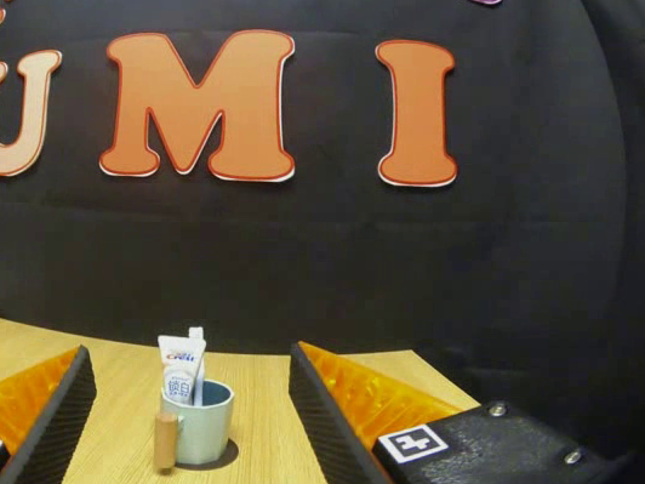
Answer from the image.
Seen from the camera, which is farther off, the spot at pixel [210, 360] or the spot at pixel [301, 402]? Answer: The spot at pixel [210, 360]
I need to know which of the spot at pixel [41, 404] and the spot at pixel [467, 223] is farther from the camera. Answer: The spot at pixel [467, 223]
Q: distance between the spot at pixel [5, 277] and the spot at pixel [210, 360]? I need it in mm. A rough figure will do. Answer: Approximately 483 mm
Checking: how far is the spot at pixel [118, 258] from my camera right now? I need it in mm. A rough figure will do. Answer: Approximately 656 mm
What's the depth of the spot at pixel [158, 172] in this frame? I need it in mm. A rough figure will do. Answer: Approximately 633 mm
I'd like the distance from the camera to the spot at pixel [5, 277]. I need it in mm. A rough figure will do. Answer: Approximately 623 mm
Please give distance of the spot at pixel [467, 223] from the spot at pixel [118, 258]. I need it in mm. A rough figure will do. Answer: Approximately 666 mm
